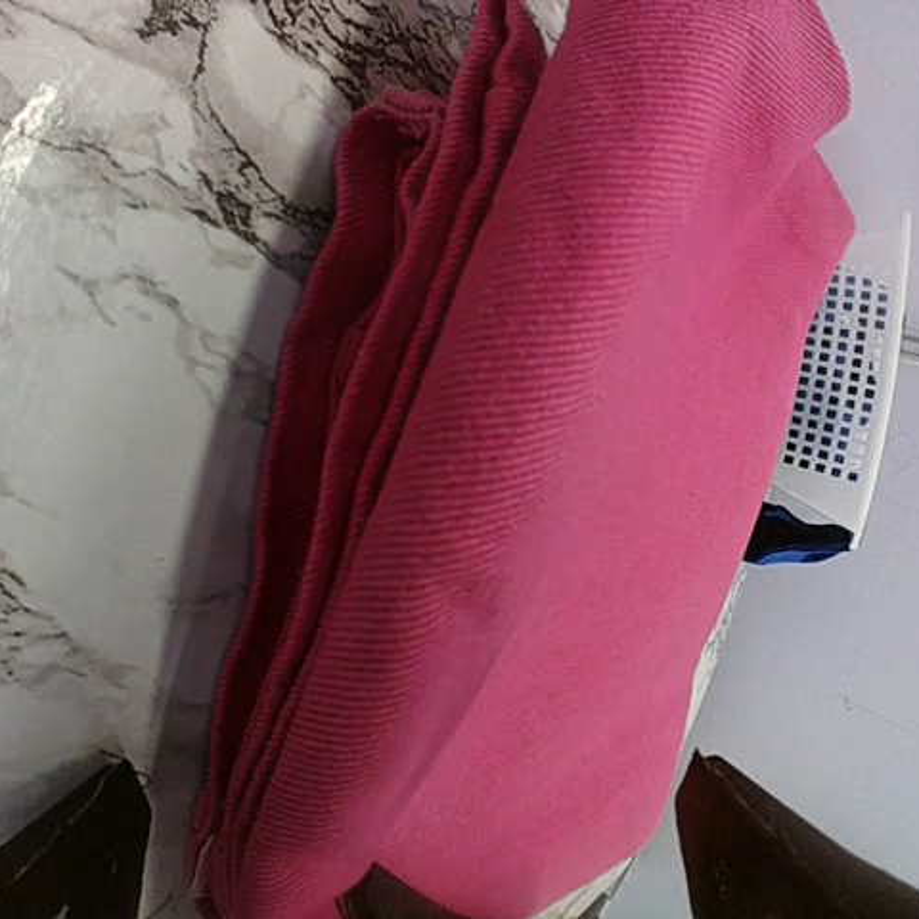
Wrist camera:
Sighting down the gripper, is the magenta cloth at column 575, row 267 within 30 millimetres of that line? (yes/no) no
How far to go forward till I'm level with the magenta cloth? Tell me briefly. Around 17 millimetres forward.
